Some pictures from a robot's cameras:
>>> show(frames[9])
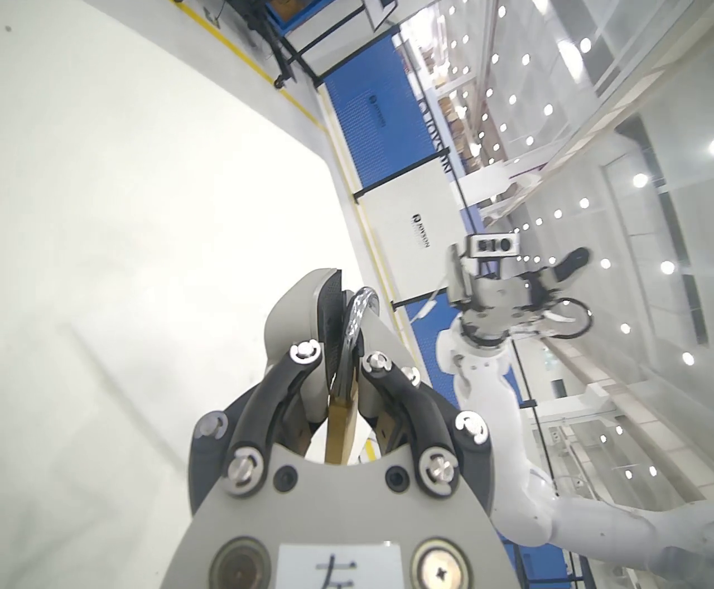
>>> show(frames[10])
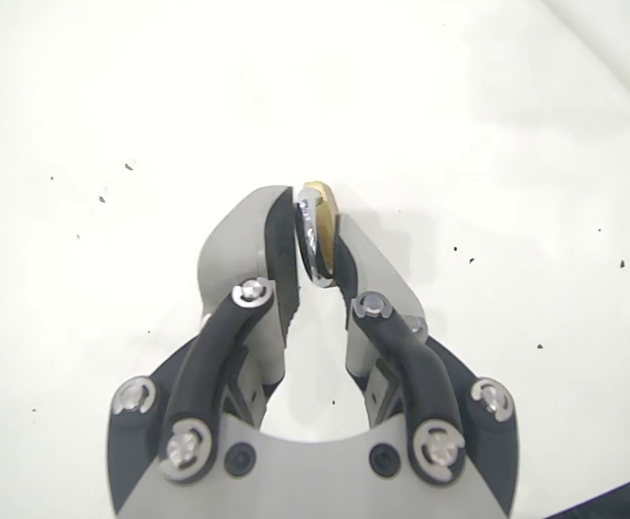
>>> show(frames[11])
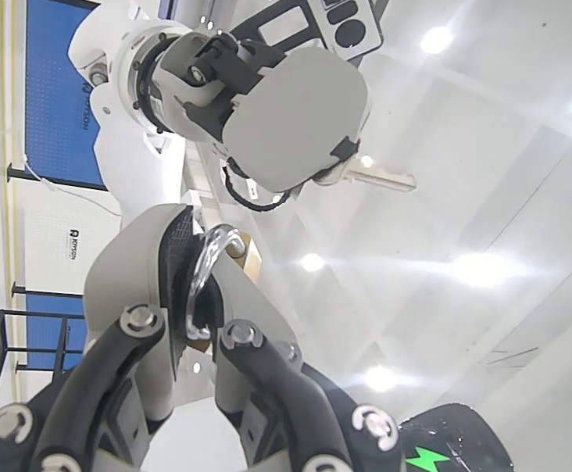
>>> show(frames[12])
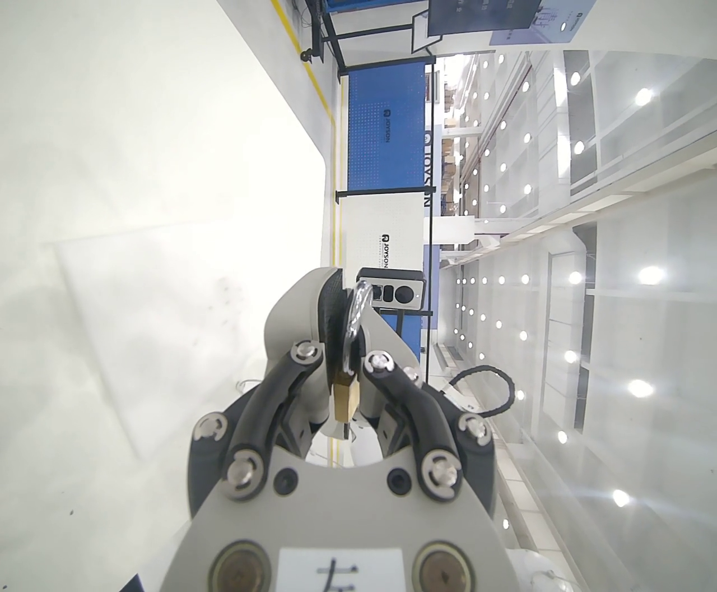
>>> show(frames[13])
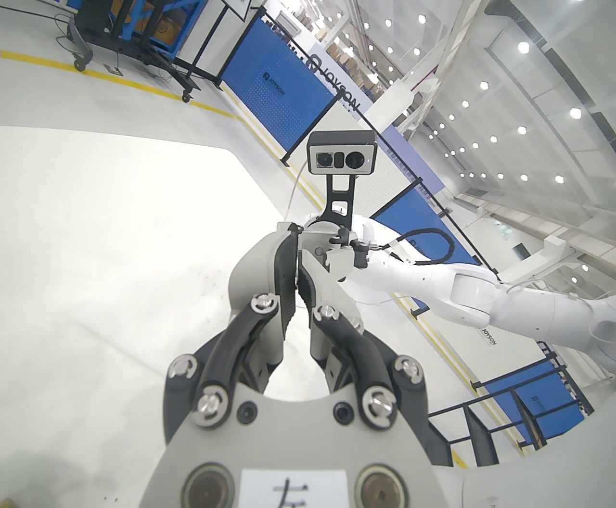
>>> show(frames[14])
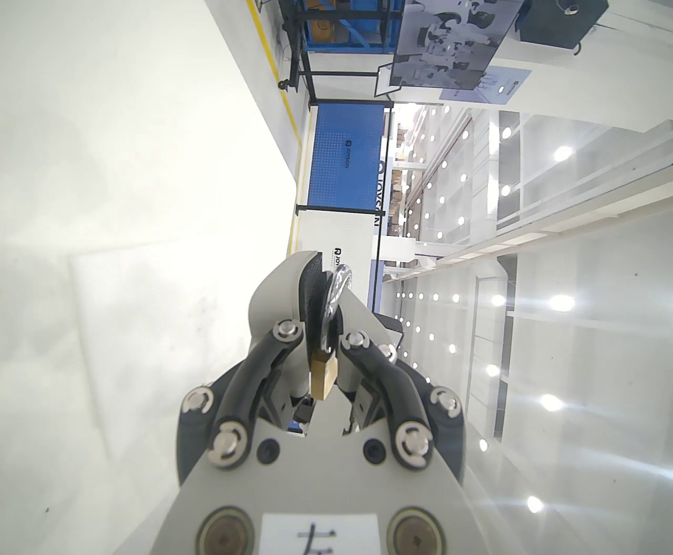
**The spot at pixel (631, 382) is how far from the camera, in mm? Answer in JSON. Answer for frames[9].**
{"estimate_mm": 4669}

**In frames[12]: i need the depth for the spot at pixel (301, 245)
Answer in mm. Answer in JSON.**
{"estimate_mm": 562}

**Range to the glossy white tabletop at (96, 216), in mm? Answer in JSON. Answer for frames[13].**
{"estimate_mm": 303}

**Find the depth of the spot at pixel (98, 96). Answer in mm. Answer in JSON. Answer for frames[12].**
{"estimate_mm": 172}

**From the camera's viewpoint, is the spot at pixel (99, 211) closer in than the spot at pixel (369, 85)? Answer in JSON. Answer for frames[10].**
{"estimate": false}

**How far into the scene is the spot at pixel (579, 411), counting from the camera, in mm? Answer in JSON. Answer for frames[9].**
{"estimate_mm": 5159}

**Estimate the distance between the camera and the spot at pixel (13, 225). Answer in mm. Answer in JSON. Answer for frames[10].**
{"estimate_mm": 193}

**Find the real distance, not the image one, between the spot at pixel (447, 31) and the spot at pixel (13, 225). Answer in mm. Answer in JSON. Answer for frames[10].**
{"estimate_mm": 260}

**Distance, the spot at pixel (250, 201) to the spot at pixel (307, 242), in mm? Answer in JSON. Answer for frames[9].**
{"estimate_mm": 130}

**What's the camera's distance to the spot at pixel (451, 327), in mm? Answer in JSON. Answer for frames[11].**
{"estimate_mm": 5724}

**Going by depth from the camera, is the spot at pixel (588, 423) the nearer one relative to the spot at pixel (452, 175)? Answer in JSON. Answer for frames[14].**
{"estimate": true}

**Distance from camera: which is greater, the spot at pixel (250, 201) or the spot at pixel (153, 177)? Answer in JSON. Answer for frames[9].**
{"estimate": "spot at pixel (250, 201)"}

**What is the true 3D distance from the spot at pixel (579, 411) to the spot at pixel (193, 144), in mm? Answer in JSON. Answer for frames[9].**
{"estimate_mm": 7397}

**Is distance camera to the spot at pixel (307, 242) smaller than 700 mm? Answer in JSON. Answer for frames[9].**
{"estimate": true}

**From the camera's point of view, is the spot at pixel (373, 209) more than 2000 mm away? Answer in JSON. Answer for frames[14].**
{"estimate": true}

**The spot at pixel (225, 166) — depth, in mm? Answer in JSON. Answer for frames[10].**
{"estimate_mm": 175}

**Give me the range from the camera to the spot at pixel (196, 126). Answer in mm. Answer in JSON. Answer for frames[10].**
{"estimate_mm": 174}

